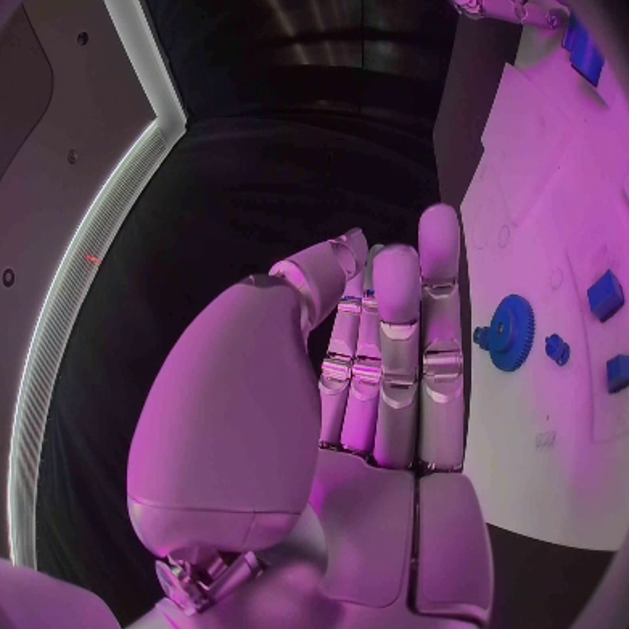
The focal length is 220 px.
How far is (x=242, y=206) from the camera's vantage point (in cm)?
88.5

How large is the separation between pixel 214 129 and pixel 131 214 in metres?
0.738

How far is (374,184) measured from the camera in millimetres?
827

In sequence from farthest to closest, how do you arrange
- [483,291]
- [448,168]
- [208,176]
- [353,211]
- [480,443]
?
[208,176], [353,211], [448,168], [483,291], [480,443]

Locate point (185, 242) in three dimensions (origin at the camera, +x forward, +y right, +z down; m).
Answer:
(0.871, -0.583, -0.270)

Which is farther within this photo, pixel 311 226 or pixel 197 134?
pixel 197 134

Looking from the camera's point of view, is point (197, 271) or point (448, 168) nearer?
point (448, 168)

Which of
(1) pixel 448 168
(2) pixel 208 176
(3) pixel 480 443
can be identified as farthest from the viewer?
(2) pixel 208 176

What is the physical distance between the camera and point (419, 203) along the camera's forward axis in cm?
76.9

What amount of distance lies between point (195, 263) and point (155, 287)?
0.740ft

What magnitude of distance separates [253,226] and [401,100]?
0.908 m

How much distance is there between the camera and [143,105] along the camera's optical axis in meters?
1.038

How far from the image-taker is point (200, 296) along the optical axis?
762 mm

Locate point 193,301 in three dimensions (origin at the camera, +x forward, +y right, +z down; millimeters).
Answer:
(760, -462, -42)

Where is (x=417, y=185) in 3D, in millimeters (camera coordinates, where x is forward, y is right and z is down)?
(802, 433, -427)

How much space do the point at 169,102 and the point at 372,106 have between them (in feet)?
5.095

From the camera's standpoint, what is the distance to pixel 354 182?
2.763 feet

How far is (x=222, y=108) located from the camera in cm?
125.3

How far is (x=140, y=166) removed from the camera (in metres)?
1.098

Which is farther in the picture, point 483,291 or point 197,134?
point 197,134

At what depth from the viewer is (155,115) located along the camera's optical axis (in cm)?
112.6

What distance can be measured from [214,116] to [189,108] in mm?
304

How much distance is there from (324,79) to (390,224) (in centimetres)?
81.4
